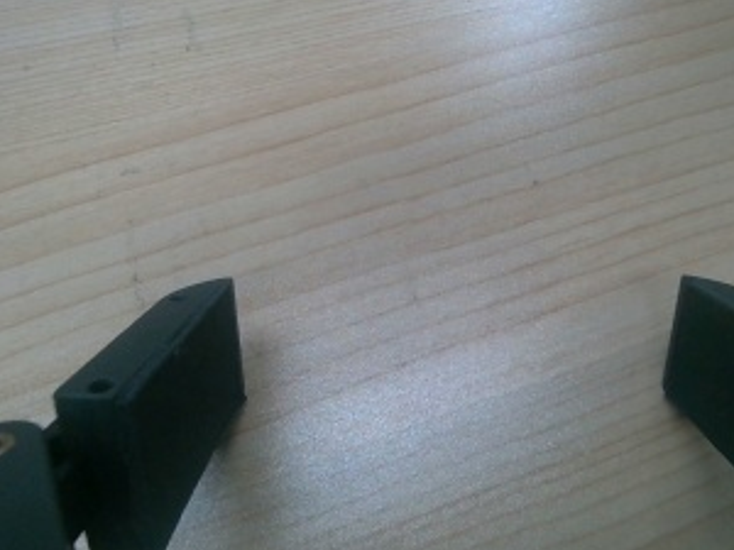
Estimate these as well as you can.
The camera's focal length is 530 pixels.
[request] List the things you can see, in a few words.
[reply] two dark gripper fingers, wood-grain surface
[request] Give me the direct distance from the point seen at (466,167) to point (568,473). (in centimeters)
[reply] About 7.1 cm.
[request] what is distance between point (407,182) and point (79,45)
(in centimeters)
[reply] About 10.4 cm.
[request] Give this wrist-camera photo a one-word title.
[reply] Gripper
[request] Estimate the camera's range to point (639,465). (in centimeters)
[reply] About 9.4 cm.
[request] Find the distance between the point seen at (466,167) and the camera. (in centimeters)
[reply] About 12.7 cm.
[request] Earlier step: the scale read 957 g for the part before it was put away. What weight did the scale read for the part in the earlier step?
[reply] The scale read 957 g.
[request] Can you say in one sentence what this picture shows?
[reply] Two dark gripper fingers are held apart over a bare, light wood-grain surface.
